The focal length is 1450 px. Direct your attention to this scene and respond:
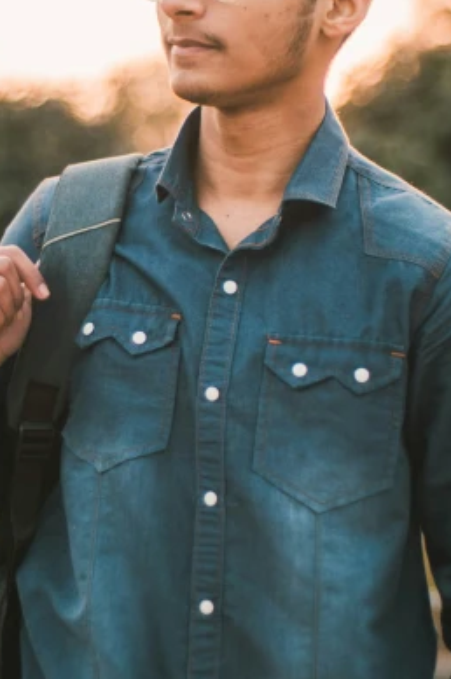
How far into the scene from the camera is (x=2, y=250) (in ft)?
6.78

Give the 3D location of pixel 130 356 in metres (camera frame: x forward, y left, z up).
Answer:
(2.10, 0.14, -0.03)

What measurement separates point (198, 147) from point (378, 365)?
499 mm

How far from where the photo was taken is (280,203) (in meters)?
2.17

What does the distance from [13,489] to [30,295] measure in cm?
28

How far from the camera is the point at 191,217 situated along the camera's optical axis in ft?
7.16

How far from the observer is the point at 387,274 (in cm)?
208

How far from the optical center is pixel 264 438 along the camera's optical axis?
202 centimetres

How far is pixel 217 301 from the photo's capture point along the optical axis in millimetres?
2099

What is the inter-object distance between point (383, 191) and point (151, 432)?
52 centimetres

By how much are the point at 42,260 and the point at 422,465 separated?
25.4 inches

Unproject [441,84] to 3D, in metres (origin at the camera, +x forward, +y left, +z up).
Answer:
(8.04, -1.20, 1.42)

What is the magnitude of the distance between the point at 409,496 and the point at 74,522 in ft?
1.57

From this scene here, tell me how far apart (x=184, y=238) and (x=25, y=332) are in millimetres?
280

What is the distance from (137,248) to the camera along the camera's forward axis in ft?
7.22

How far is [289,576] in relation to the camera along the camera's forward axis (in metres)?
1.99

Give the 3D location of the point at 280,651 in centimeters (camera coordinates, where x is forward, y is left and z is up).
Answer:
(198, -7, -42)

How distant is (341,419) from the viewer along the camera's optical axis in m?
2.04
